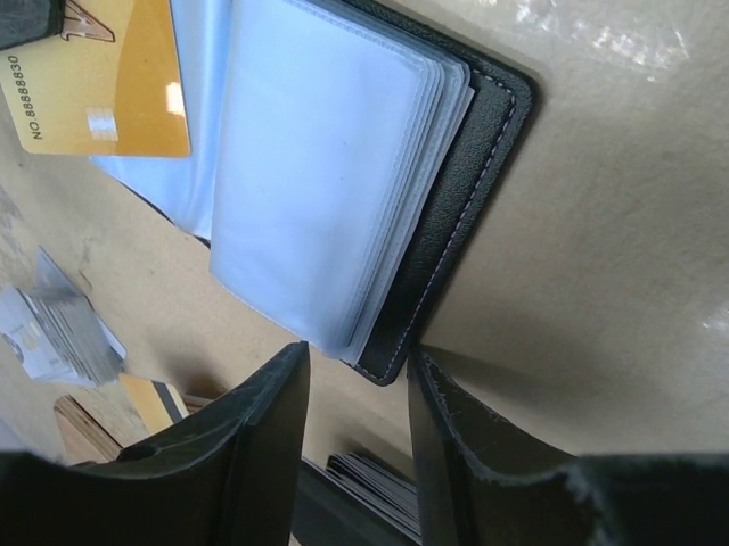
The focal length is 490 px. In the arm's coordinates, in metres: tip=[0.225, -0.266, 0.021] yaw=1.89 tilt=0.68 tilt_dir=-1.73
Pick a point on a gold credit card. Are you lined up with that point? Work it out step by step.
Gold credit card: at (89, 80)
Where the gripper would land if it went straight down: (364, 351)
Gap right in the image ≈ -0.093 m
Gap up in the image ≈ 0.071 m
Image right, in the arm's axes = (cos(yaw), sin(yaw)) = (cos(1.89), sin(1.89)) = (-0.314, 0.949)
Image up, in the arm's axes = (-sin(yaw), cos(yaw)) = (-0.949, -0.314)
Move = gap right · image right + gap up · image up = -0.093 · (-0.314, 0.949) + 0.071 · (-0.949, -0.314) = (-0.038, -0.111) m
Target = tip + move = (0.225, -0.266) + (-0.038, -0.111) = (0.187, -0.377) m
Length of the move = √((-0.038)² + (-0.111)²) = 0.117 m
Lined up (within 0.02 m)? 0.117 ≥ 0.02, so no
